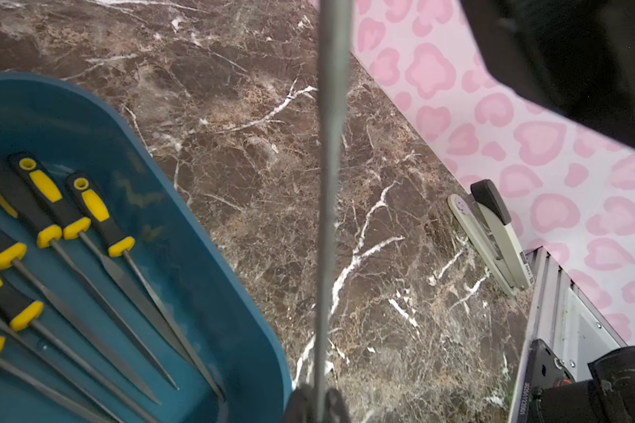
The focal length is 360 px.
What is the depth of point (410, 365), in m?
0.343
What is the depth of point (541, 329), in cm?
50.0
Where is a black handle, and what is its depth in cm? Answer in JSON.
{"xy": [22, 161], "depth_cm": 23.0}
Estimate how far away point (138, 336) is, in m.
0.226
